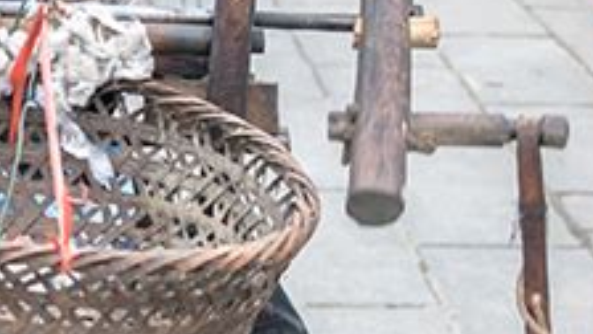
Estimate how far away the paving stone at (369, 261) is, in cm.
398.8
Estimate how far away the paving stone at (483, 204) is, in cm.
435.5
